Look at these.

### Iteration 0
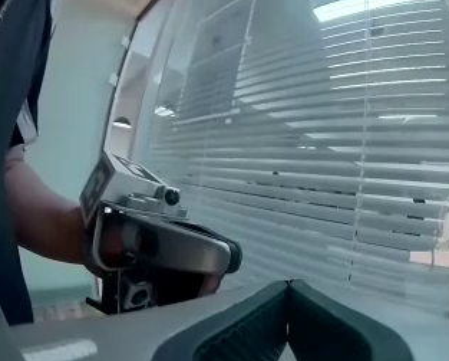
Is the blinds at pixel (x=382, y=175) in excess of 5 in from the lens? Yes.

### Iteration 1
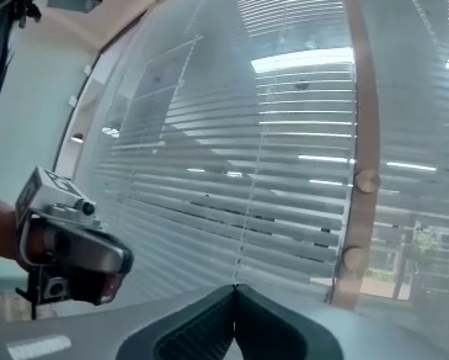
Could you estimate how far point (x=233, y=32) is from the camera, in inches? 18.6

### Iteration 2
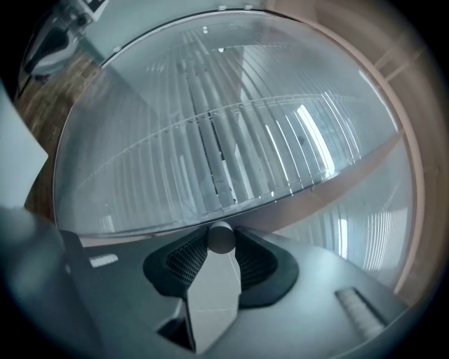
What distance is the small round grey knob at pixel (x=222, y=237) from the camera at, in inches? 3.9
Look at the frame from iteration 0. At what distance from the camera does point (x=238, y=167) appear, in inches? 19.1
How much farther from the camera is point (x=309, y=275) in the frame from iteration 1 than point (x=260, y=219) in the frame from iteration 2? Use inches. 4.7

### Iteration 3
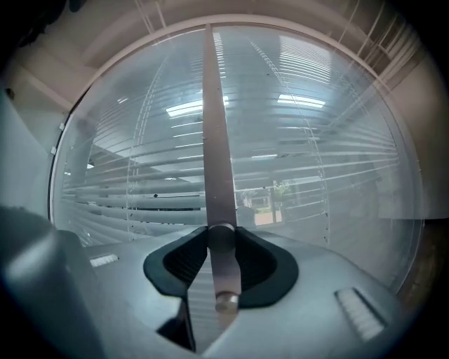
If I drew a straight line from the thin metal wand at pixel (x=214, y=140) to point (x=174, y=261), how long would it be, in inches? 4.5
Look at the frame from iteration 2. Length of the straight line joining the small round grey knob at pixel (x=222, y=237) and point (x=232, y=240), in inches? 0.5
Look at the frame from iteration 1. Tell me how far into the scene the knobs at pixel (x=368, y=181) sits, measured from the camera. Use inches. 8.2
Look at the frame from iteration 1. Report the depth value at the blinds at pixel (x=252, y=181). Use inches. 13.0
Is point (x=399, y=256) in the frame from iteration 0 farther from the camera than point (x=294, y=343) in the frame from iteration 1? Yes.
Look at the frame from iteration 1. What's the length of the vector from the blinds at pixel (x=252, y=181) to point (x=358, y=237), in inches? 7.6
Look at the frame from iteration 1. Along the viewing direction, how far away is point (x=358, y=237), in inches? 7.8
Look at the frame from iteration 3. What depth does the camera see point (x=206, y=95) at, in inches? 4.9
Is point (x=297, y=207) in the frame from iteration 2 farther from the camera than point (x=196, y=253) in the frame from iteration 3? Yes.
